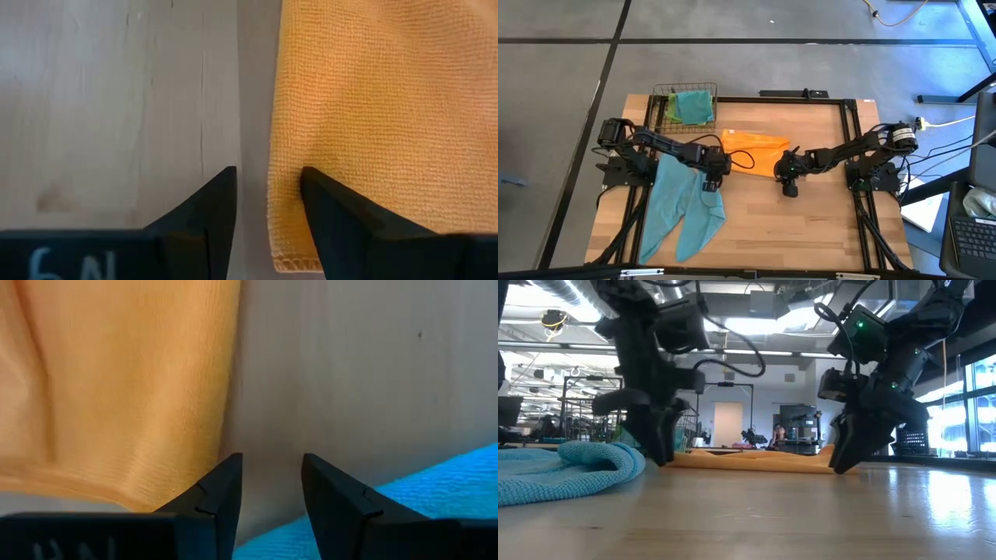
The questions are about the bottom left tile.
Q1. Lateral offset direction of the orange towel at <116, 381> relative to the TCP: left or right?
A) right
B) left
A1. B

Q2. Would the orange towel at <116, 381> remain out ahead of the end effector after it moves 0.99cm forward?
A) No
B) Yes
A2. B

